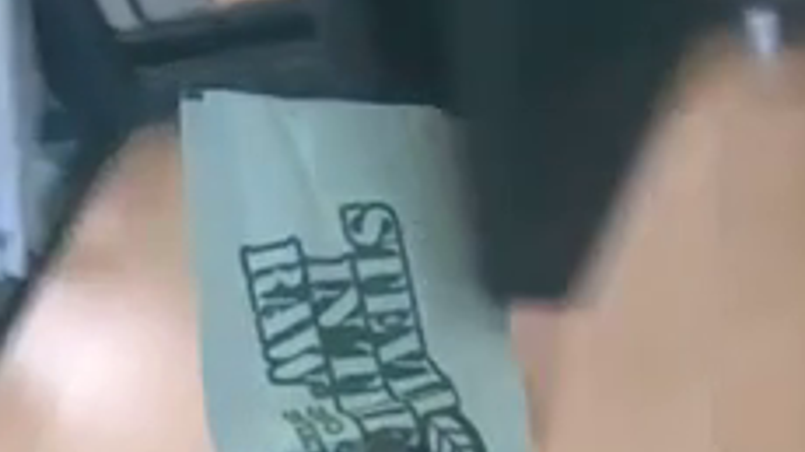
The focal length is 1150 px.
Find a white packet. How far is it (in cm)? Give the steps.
Location: (362, 369)
Edge pixels: (200, 335), (478, 278)
Size in the image = sqrt((478 - 200)**2 + (335 - 278)**2) = 284 px
True size ~ 3.1 cm
Depth = focal length * true size / size in the image = 1150 * 3.1 / 284 = 12.6 cm
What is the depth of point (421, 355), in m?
0.117
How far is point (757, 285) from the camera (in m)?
0.343
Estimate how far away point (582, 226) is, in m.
0.122
